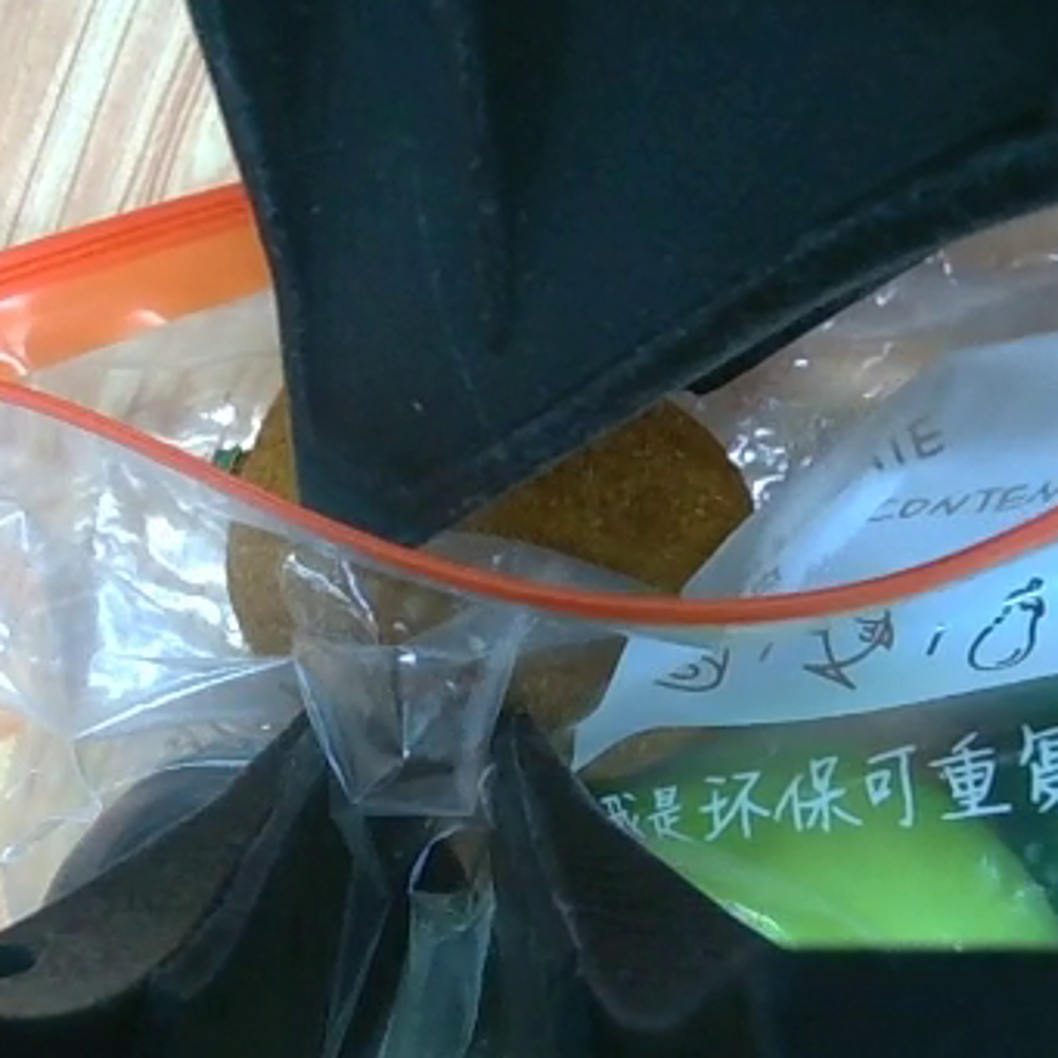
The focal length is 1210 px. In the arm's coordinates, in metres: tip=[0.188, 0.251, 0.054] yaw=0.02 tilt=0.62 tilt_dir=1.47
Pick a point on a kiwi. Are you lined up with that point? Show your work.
Kiwi: pixel (646, 501)
Going straight down, the gripper lands at: (415, 736)
Offset right in the picture ≈ 0.032 m
Offset up in the picture ≈ 0.027 m
Picture right, in the arm's axes = (cos(yaw), sin(yaw)) = (cos(0.02), sin(0.02)) = (1.000, 0.020)
Picture up, in the arm's axes = (-sin(yaw), cos(yaw)) = (-0.020, 1.000)
Move = offset right * picture right + offset up * picture up = 0.032 * (1.000, 0.020) + 0.027 * (-0.020, 1.000) = (0.031, 0.028) m
Target = tip + move = (0.188, 0.251) + (0.031, 0.028) = (0.219, 0.279) m
Distance to move = sqrt(0.031^2 + 0.028^2) = 0.042 m
Lined up (within 0.02 m)? 0.042 >= 0.02, so no
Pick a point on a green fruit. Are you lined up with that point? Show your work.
Green fruit: pixel (845, 870)
Going straight down, the gripper lands at: (415, 736)
Offset right in the picture ≈ 0.050 m
Offset up in the picture ≈ -0.011 m
Picture right, in the arm's axes = (cos(yaw), sin(yaw)) = (cos(0.02), sin(0.02)) = (1.000, 0.020)
Picture up, in the arm's axes = (-sin(yaw), cos(yaw)) = (-0.020, 1.000)
Move = offset right * picture right + offset up * picture up = 0.050 * (1.000, 0.020) + (-0.011) * (-0.020, 1.000) = (0.050, -0.010) m
Target = tip + move = (0.188, 0.251) + (0.050, -0.010) = (0.238, 0.241) m
Distance to move = sqrt(0.050^2 + (-0.010)^2) = 0.051 m
Lined up (within 0.02 m)? 0.051 >= 0.02, so no
